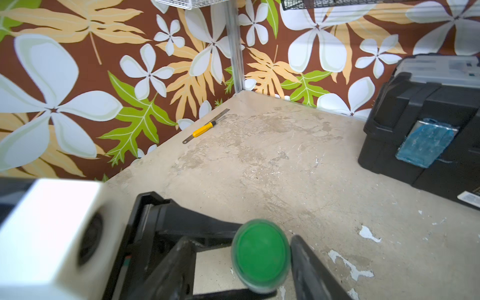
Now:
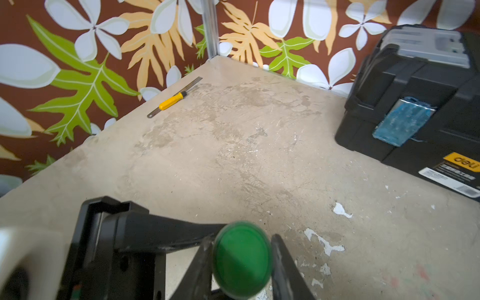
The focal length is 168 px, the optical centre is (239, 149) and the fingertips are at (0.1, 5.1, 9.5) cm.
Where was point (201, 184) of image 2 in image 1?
[227, 202]
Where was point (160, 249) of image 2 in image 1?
[191, 242]
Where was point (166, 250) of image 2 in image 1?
[196, 246]
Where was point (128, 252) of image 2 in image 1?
[165, 238]
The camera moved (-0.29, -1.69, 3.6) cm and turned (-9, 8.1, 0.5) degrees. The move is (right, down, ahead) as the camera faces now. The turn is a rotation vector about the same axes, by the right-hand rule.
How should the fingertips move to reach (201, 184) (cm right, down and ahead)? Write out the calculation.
Match in image 1: (227, 202)
Lens distortion: small
Corrected for the turn = (227, 202) rotated by (9, -8.1, -0.5) degrees = (204, 175)
Parallax in y = 175 − 184 = -9 px, too small to triangulate
Estimated depth ≈ 34.2 cm
Right of the camera ≈ -7.5 cm
Down from the camera ≈ 6.6 cm
From the fingertips = (right, down, depth) − fingertips = (-7.5, 6.6, 34.2) − (0.1, 5.1, 9.5) = (-7.6, 1.5, 24.7) cm
Is that point where the fingertips would close? no
